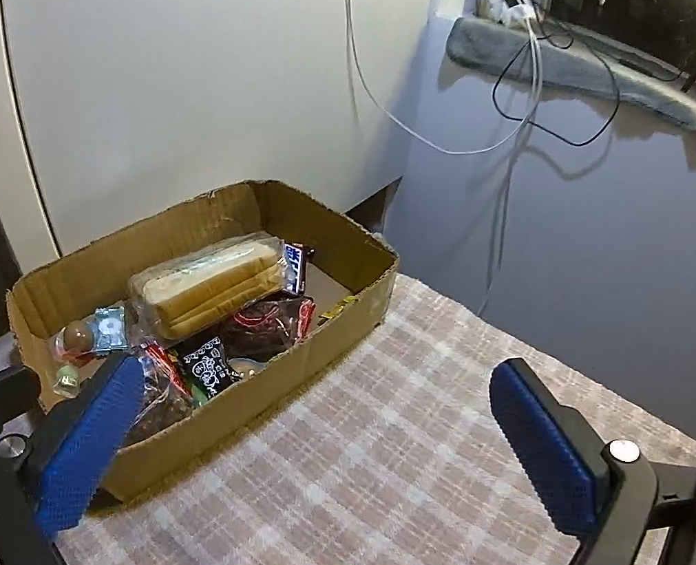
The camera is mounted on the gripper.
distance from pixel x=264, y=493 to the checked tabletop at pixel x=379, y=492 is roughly 7.0 centimetres
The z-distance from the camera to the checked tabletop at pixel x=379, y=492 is 24.2 centimetres.
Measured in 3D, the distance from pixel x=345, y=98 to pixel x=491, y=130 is 27.0 centimetres.
